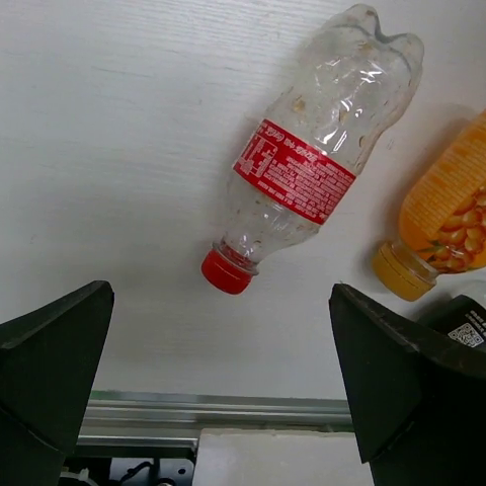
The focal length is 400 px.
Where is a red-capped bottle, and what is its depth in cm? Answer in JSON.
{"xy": [307, 172], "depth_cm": 19.3}
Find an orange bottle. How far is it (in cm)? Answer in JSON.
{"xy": [469, 208], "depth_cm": 20.8}
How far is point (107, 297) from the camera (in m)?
0.152
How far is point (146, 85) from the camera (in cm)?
22.2
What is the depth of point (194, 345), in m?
0.286
